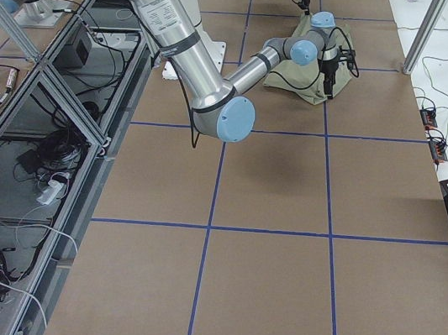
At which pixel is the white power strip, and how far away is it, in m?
(49, 194), 1.857 m
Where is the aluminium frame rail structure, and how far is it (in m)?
(63, 107), 1.764 m
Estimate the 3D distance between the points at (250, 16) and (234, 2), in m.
0.155
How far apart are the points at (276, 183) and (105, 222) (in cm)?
58.7
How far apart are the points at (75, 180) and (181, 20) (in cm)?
170.9
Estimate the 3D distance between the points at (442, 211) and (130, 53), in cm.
252.2
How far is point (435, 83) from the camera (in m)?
1.562
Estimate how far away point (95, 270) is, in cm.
94.8
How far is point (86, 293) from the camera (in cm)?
91.3
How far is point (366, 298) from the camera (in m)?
0.907
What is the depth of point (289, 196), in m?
1.090
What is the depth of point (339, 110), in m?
1.318
